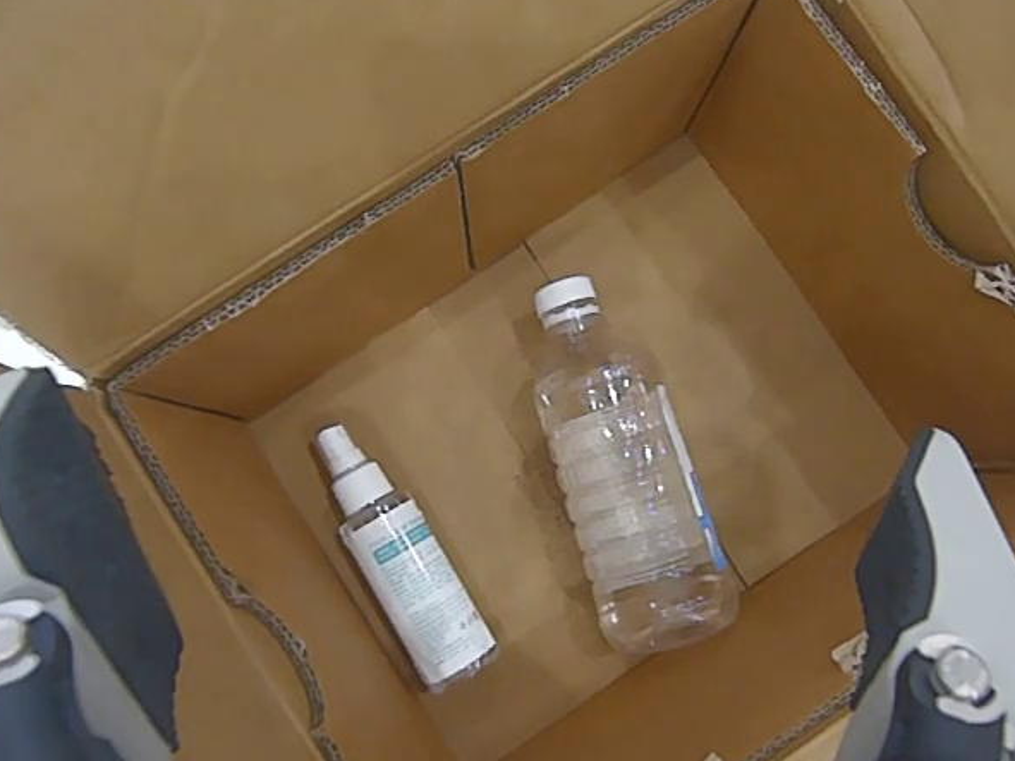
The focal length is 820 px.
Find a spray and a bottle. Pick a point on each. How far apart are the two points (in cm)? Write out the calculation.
Spray: pixel (402, 557), depth: about 39.0 cm
Bottle: pixel (629, 493), depth: about 38.7 cm
Offset across the image: about 11.2 cm
Depth offset = 39.0 - 38.7 = 0.3 cm
Total distance = sqrt(offset across the image^2 + depth offset^2) = sqrt(11.2^2 + 0.3^2) = 11.2 cm
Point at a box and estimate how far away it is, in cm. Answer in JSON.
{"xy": [612, 86], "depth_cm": 31.6}
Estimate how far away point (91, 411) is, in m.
0.270
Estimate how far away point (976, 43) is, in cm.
27.3
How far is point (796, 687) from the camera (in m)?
0.289
